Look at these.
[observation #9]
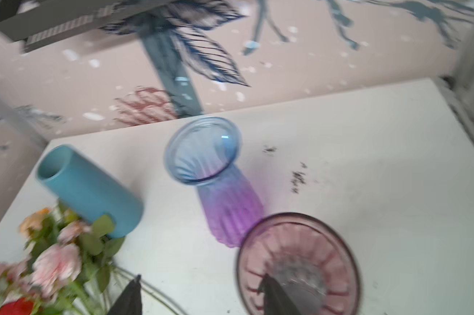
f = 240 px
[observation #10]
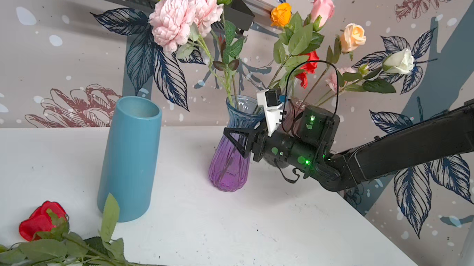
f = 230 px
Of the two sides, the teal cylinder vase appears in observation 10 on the left.
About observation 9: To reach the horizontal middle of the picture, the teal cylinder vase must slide right.
